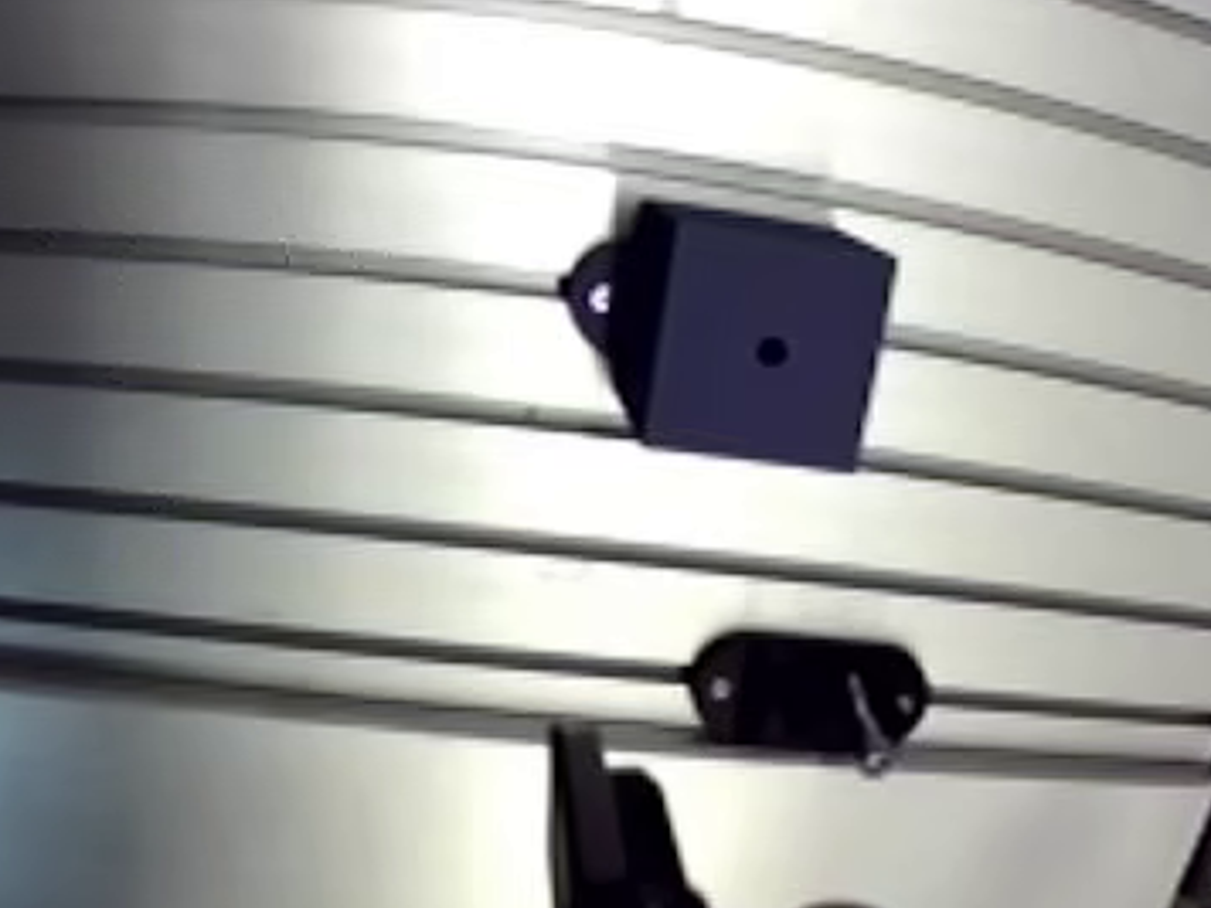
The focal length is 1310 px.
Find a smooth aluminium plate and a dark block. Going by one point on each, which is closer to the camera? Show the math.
Smooth aluminium plate: at (501, 484), depth ~ 49.5 cm
Dark block: at (746, 297), depth ~ 39.7 cm
Compare the depths: 39.7 < 49.5
Closer to the camera: dark block
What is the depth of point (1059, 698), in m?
0.541
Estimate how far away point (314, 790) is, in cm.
53.4
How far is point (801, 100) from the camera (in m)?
0.436
